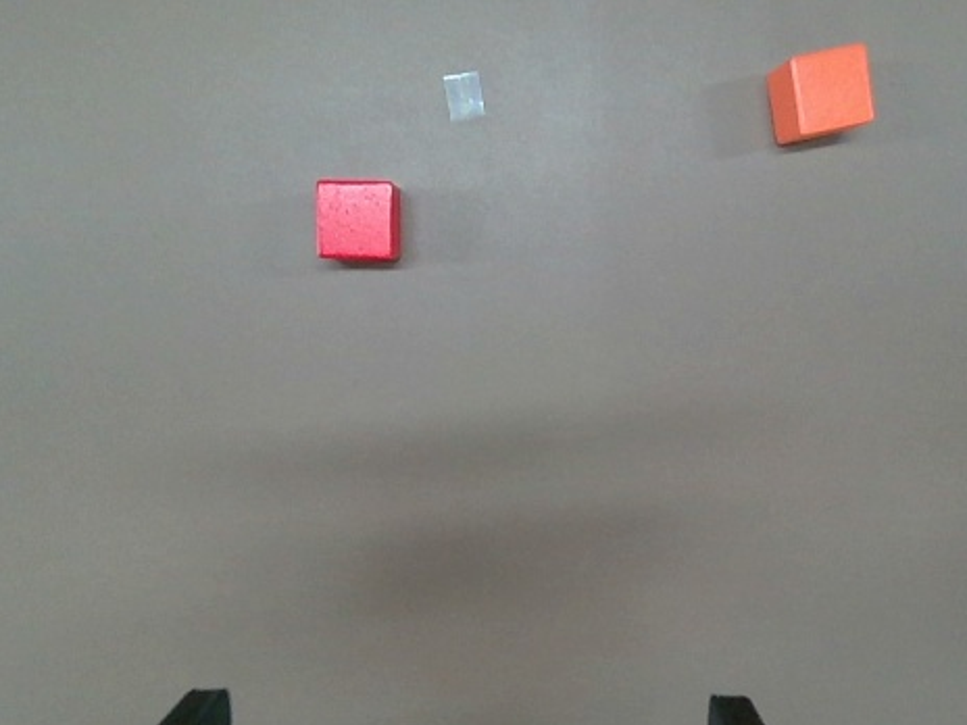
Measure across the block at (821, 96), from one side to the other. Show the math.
Real size ≈ 5.3 cm
Edge pixels: (811, 52), (830, 133)
Size in pixels = √((830 - 811)² + (133 - 52)²) = 83 px
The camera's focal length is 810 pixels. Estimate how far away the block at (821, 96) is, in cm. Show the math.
Depth = focal length × real size / size in pixels = 810 × 5.3 / 83 = 51.7 cm
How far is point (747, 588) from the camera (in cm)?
63.1
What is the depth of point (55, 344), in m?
0.572
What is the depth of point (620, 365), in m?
0.594
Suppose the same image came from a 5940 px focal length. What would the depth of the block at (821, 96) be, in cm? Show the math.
Depth = focal length × real size / size in pixels = 5940 × 5.3 / 83 = 379.3 cm
